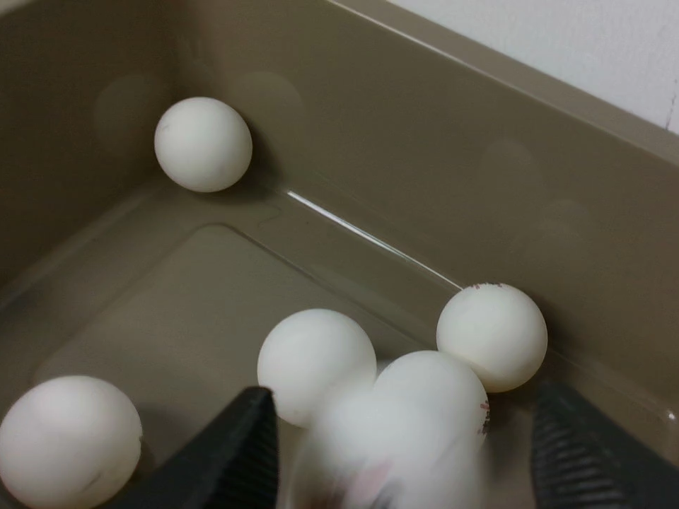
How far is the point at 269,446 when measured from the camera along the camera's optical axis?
106 millimetres

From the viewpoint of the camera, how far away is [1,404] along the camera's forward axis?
0.764 feet

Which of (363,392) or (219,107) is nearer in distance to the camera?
(363,392)

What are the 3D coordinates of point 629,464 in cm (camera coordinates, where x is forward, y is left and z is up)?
(8.3, -3.8, -2.8)

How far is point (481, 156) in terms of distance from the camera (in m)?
0.230

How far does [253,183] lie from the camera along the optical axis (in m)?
0.313

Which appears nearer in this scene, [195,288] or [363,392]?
[363,392]

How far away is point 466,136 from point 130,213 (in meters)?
0.155

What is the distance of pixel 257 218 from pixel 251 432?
208 millimetres

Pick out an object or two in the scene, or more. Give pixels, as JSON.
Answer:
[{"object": "blurred ball", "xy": [386, 453]}]

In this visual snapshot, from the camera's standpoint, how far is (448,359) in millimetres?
211

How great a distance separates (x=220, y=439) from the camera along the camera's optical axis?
0.313 feet

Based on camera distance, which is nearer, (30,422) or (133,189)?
(30,422)

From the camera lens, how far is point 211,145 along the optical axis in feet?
0.893

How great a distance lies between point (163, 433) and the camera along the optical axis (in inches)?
8.97

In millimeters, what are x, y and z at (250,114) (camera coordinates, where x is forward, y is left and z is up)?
(293, 40, 63)

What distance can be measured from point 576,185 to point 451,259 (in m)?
0.072

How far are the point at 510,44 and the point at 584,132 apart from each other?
0.055m
